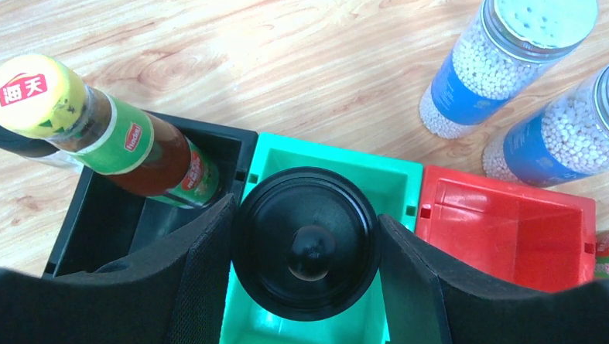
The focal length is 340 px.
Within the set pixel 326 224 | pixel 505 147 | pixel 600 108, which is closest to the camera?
pixel 326 224

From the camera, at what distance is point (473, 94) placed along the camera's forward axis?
0.768 feet

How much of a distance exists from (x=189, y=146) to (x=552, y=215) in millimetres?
277

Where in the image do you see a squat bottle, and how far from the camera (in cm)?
(306,242), 10.4 cm

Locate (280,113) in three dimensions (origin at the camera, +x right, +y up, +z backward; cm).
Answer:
(-2.3, 5.8, -33.3)

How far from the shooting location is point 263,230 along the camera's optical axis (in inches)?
5.08

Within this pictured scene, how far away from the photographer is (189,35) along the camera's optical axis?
35.9cm

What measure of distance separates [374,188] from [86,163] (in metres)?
0.200

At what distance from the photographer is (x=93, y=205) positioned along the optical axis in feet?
0.827

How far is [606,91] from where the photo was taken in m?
0.171

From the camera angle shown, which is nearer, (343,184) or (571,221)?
(343,184)

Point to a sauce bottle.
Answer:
(99, 134)

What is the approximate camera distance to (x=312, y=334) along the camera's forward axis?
269mm

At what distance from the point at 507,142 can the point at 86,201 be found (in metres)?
0.326

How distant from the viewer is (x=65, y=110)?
0.136 meters

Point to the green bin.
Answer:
[323, 161]

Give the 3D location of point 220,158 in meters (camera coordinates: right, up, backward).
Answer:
(-0.075, 0.012, -0.306)

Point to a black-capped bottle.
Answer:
(306,219)

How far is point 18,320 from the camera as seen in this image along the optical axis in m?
0.037

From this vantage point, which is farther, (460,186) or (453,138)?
(453,138)

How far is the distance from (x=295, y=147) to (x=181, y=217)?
0.469 ft
